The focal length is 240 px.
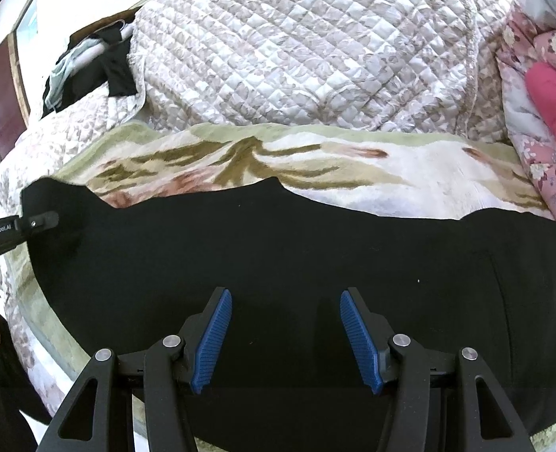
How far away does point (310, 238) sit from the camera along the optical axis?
0.630ft

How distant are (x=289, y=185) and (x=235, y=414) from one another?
0.241 metres

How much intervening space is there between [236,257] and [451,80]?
0.475 metres

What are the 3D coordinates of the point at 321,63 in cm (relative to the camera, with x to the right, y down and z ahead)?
(8.1, -30.9, 38.4)

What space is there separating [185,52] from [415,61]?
1.646 feet

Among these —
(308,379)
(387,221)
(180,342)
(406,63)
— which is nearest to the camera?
(180,342)

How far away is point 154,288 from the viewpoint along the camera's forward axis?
6.58 inches

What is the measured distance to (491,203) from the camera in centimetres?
18.0

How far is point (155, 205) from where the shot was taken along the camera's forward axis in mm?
242

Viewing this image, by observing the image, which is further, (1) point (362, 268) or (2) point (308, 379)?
(1) point (362, 268)

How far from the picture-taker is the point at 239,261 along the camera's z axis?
0.184m

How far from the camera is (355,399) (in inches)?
3.88

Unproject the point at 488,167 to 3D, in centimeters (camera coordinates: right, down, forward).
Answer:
(29.3, -8.5, 23.9)

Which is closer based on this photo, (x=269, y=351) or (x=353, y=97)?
(x=269, y=351)

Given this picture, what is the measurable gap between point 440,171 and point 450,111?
21.1cm

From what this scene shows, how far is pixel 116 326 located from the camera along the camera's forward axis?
14.3 centimetres

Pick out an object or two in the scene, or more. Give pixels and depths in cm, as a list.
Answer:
- quilted beige bedspread (306, 53): 39.0 cm

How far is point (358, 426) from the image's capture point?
3.42 inches
